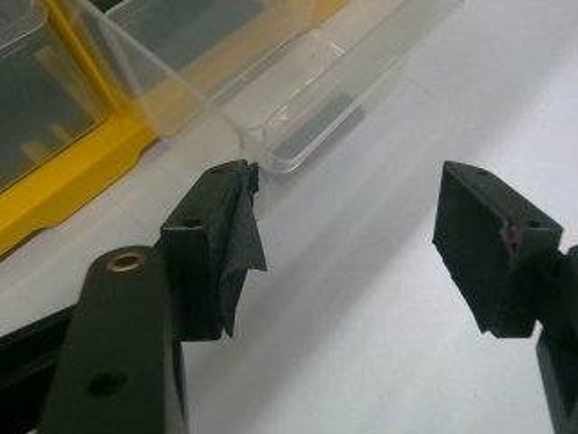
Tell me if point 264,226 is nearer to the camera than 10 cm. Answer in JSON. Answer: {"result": false}
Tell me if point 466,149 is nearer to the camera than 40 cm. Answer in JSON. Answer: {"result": true}
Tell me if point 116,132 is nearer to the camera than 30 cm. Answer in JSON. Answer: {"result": true}
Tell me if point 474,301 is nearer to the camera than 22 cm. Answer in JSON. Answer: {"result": true}
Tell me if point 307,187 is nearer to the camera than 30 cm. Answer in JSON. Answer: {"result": true}
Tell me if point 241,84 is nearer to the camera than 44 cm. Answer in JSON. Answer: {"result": true}
